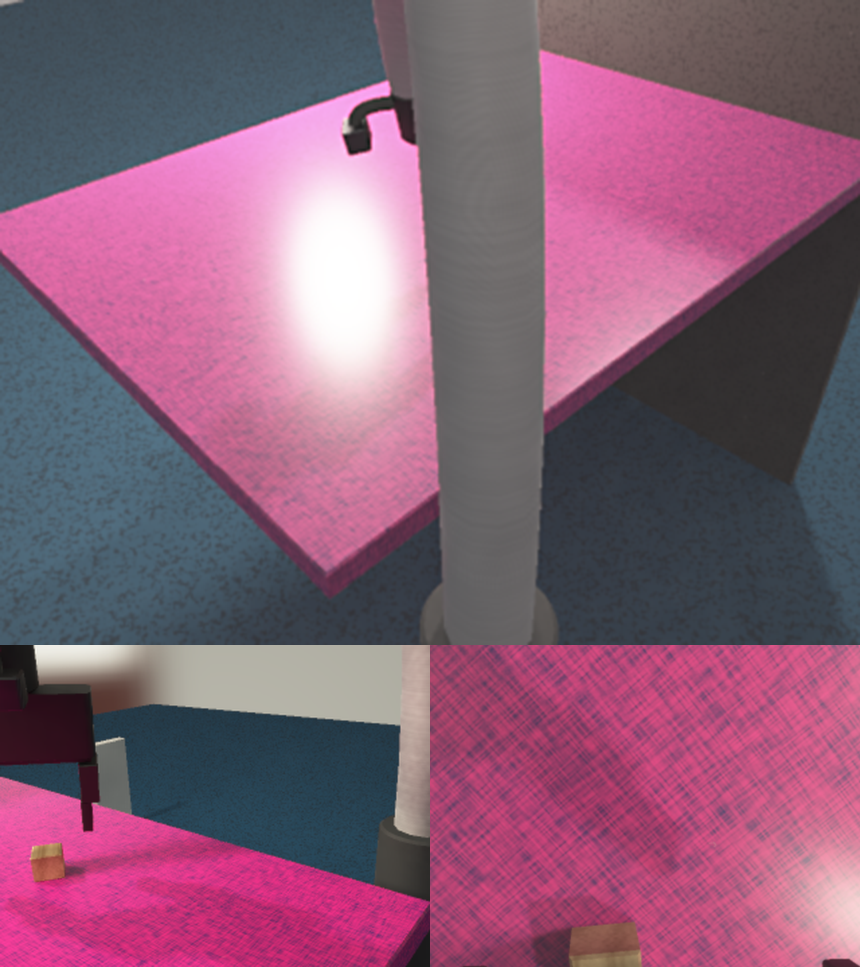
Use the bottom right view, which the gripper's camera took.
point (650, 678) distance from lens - 17.3 centimetres.
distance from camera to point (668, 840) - 18.8 centimetres.
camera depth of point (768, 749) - 18.5 centimetres.
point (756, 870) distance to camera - 19.5 centimetres.
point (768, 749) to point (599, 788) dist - 7.4 centimetres.
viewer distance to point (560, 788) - 17.8 centimetres.
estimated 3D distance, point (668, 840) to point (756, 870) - 4.3 centimetres.
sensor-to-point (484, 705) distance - 16.7 centimetres.
